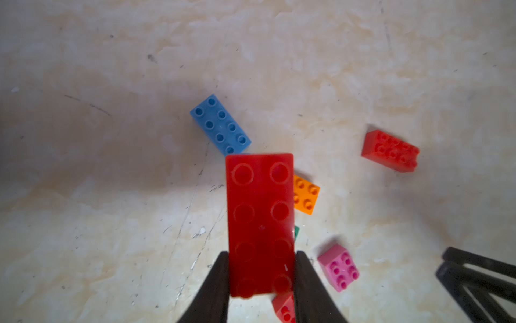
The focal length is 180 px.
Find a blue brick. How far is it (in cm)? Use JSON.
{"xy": [221, 128], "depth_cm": 18.8}
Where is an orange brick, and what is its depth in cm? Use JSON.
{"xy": [305, 190], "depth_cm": 19.9}
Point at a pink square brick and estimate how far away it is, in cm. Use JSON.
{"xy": [339, 268], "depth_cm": 19.4}
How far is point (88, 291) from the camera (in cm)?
17.0
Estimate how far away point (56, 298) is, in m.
0.166
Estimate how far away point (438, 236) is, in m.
0.248
